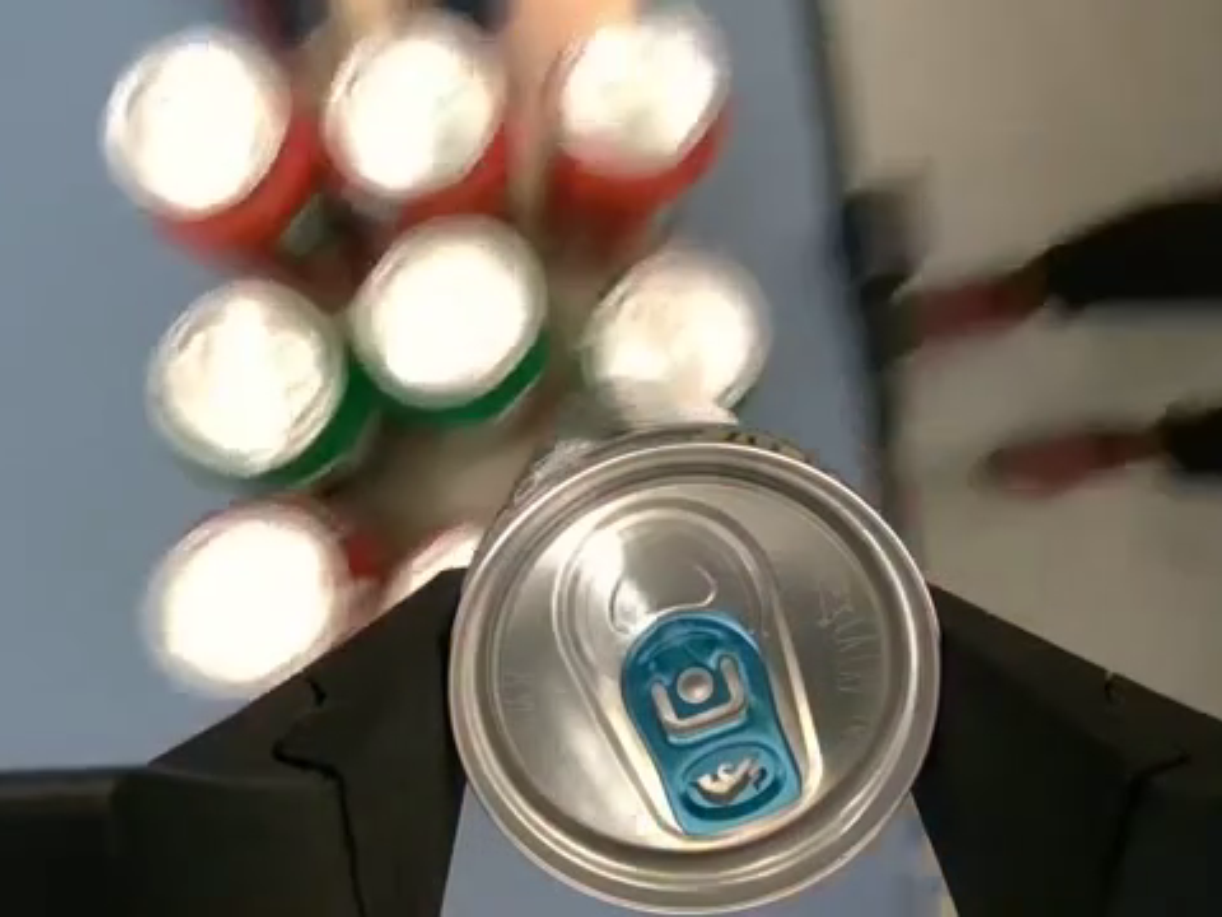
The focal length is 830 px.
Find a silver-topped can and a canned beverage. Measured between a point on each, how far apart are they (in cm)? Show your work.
Silver-topped can: pixel (678, 332), depth ≈ 27.9 cm
Canned beverage: pixel (266, 406), depth ≈ 25.8 cm
Gap across the image ≈ 13.4 cm
Depth gap = 27.9 - 25.8 = 2.1 cm
Total distance = sqrt(gap across the image^2 + depth gap^2) = sqrt(13.4^2 + 2.1^2) = 13.6 cm
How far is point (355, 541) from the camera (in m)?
0.28
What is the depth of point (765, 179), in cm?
46.3
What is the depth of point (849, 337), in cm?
46.3
